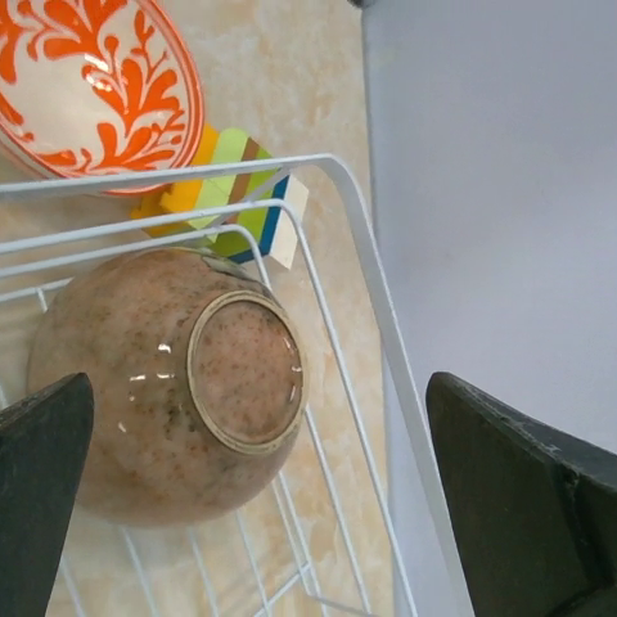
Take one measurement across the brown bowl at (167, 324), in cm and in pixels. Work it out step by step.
True span ~ 11.1 cm
Edge pixels: (114, 259), (229, 509)
Span in the image = sqrt((229 - 114)**2 + (509 - 259)**2) = 275 px
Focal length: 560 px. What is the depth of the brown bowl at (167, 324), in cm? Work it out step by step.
Depth = focal length * true span / span in the image = 560 * 11.1 / 275 = 22.6 cm
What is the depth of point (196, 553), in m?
0.30
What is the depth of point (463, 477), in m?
0.12
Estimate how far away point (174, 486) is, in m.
0.21
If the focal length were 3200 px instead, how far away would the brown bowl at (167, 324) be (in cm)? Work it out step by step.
Depth = focal length * true span / span in the image = 3200 * 11.1 / 275 = 129.2 cm
